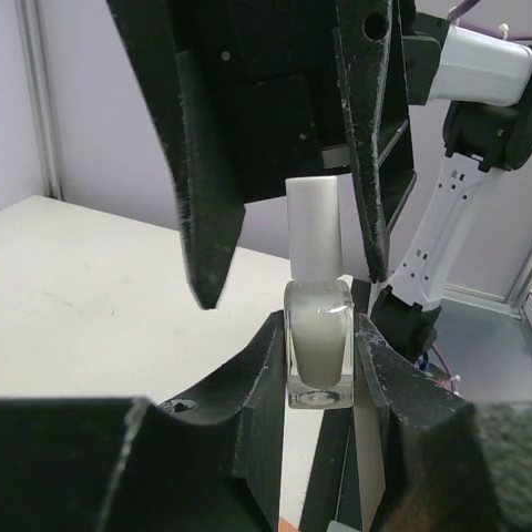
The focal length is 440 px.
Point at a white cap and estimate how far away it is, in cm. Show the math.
Location: (313, 196)
Edges: (311, 178), (317, 281)
Size in the image = √((317 − 311)² + (281 − 178)²) = 103 px
Real size ≈ 2.9 cm
Depth = focal length × real size / size in the image = 440 × 2.9 / 103 = 12.4 cm
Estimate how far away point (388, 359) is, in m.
0.103
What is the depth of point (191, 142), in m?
0.141
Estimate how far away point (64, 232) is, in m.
0.809
